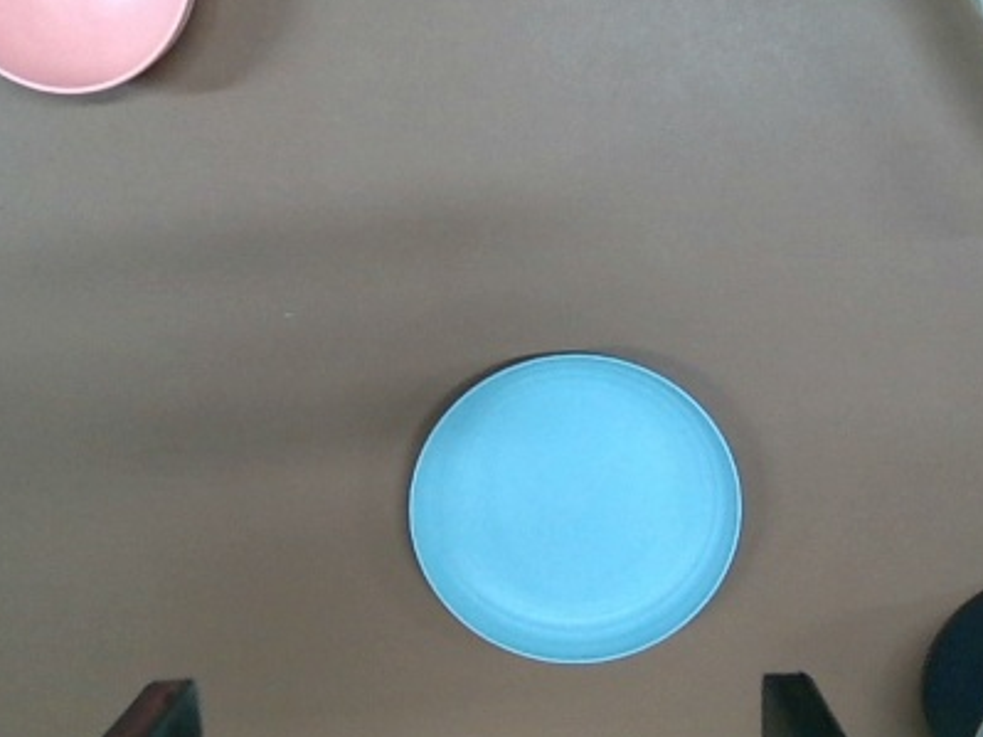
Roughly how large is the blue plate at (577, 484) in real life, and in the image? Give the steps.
Physical span: about 20.0 cm
Edges: (410, 508), (740, 508)
Apparent span = 740 - 410 = 330 px
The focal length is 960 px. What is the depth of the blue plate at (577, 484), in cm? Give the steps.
Depth = focal length * physical span / apparent span = 960 * 20.0 / 330 = 58.2 cm
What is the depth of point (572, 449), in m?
0.578
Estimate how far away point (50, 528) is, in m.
0.597
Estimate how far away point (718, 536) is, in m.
0.585
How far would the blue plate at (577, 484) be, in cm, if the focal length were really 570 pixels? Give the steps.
Depth = focal length * physical span / apparent span = 570 * 20.0 / 330 = 34.5 cm
